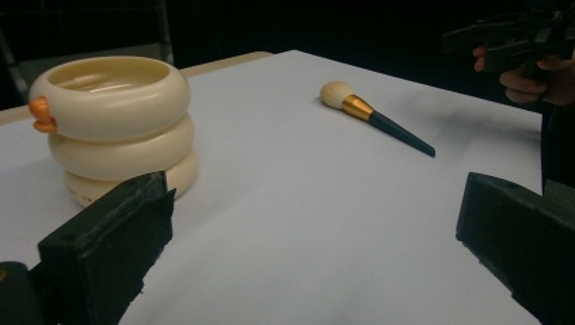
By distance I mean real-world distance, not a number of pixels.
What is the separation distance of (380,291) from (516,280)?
0.138m

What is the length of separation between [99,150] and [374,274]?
208 millimetres

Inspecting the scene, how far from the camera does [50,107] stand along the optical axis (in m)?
0.181

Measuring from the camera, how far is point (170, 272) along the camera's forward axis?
0.195m

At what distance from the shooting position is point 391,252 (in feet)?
0.742

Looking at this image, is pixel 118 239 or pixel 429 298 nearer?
pixel 118 239

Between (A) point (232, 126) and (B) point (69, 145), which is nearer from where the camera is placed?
(B) point (69, 145)

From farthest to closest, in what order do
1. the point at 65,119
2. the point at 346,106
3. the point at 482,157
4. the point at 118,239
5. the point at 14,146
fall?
the point at 346,106, the point at 482,157, the point at 14,146, the point at 65,119, the point at 118,239

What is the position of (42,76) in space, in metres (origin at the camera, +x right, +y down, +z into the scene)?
(-0.165, -0.058, 0.197)

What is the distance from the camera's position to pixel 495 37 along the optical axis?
367 mm

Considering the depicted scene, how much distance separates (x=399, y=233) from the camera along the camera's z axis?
243 millimetres

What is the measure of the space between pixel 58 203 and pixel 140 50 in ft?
5.643

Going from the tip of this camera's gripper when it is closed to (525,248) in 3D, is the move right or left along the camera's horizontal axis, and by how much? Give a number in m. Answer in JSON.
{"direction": "right", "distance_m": 0.047}

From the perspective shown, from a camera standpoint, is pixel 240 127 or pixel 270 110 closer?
pixel 240 127

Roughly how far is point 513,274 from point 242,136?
0.996ft

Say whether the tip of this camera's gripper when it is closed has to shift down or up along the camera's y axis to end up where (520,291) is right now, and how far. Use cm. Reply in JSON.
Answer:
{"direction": "down", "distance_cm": 2.4}

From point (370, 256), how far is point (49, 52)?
1.781m

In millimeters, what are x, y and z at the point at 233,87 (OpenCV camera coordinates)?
(-87, -122, 475)

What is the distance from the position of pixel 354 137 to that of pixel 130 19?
1.670 metres

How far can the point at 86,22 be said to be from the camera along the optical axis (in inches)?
56.41

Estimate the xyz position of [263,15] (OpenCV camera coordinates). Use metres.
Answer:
(-0.111, -0.686, 1.365)

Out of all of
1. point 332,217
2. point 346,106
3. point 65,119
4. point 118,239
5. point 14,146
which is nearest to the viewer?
point 118,239

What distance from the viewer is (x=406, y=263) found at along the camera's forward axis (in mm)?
219

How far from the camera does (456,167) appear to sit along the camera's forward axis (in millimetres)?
334

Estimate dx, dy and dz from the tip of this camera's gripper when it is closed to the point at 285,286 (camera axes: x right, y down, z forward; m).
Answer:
(-0.011, 0.075, 0.081)

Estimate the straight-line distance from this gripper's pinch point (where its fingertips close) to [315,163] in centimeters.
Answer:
20.4

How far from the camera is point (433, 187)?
0.980 feet
